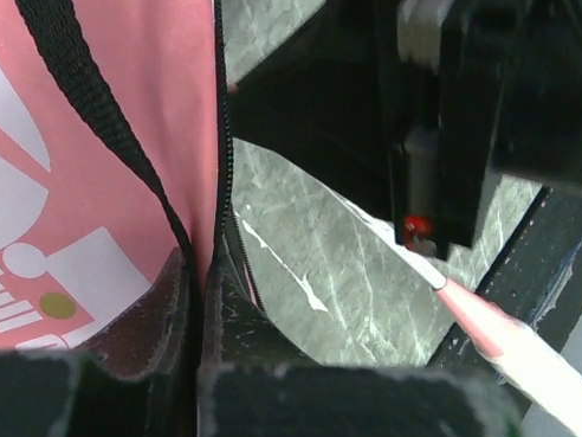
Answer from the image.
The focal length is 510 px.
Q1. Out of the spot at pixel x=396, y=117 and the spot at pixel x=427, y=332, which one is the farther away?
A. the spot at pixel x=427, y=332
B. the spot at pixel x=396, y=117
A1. A

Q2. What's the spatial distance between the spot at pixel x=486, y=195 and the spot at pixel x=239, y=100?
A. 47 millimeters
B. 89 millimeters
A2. B

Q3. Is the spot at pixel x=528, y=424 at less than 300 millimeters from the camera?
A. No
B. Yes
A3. A

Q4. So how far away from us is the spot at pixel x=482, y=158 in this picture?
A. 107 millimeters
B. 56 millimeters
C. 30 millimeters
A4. A

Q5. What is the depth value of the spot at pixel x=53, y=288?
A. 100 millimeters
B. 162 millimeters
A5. B

